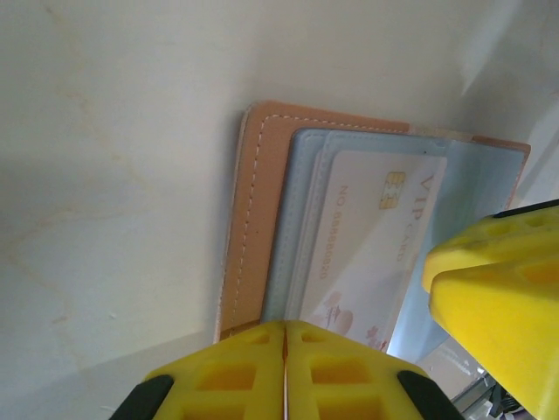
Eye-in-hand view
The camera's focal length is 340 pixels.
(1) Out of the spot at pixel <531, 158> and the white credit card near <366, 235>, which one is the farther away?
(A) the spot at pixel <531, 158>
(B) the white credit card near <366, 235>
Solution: A
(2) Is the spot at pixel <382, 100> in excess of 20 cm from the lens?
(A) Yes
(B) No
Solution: B
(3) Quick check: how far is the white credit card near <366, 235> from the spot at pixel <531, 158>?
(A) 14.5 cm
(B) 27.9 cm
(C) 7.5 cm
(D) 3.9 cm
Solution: A
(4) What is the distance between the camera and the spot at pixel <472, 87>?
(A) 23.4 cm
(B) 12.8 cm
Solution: B
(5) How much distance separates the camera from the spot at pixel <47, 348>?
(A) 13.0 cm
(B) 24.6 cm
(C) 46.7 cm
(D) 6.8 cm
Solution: D
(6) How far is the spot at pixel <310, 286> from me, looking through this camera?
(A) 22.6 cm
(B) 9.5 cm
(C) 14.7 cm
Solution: B
